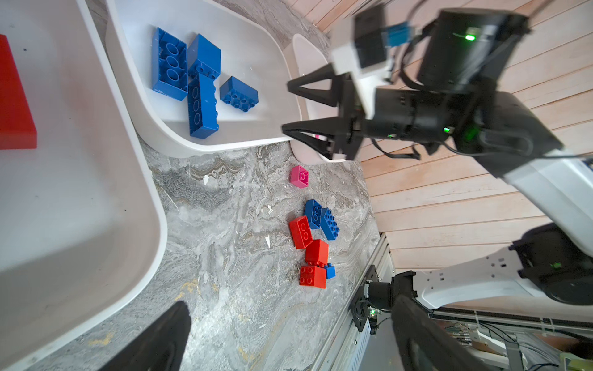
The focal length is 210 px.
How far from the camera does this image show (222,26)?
27.7 centimetres

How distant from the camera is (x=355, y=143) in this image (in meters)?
0.25

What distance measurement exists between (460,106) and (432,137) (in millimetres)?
39

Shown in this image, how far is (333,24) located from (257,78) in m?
0.54

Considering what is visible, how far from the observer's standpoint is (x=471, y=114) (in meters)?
0.23

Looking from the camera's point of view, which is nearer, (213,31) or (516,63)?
(213,31)

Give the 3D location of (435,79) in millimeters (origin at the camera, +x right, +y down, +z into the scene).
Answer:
(151, -108, 215)

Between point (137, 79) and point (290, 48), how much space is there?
301 millimetres

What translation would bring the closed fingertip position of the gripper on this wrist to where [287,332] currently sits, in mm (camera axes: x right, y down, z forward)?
(-4, 159, 236)

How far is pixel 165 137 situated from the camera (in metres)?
0.18

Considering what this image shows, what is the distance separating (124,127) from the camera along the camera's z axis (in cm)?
15.4

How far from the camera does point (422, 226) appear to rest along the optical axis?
30.06 inches

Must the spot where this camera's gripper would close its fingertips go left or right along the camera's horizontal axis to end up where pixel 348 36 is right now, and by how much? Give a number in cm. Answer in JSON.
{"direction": "right", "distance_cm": 4.8}

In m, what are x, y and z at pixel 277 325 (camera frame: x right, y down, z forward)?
(-0.019, 0.193, 0.319)

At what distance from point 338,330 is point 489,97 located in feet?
1.47

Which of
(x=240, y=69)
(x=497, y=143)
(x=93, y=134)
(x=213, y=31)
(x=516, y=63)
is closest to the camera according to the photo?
(x=93, y=134)

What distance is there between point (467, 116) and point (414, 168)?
0.57 metres

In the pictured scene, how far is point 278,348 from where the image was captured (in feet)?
1.02

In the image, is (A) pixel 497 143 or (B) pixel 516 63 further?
(B) pixel 516 63

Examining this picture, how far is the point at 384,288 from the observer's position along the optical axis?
533mm

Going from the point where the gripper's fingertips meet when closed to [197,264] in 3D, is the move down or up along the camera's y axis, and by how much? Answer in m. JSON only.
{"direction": "down", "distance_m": 0.029}

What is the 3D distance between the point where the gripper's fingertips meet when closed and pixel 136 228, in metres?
0.16

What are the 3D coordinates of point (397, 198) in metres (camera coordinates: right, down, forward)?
(0.408, 0.026, 0.789)

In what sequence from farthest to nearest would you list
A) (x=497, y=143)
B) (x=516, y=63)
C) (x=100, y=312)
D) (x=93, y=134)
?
(x=516, y=63)
(x=497, y=143)
(x=93, y=134)
(x=100, y=312)

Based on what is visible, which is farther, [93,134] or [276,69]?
[276,69]

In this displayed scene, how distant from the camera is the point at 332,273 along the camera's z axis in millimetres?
409

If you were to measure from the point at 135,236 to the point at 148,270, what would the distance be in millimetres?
45
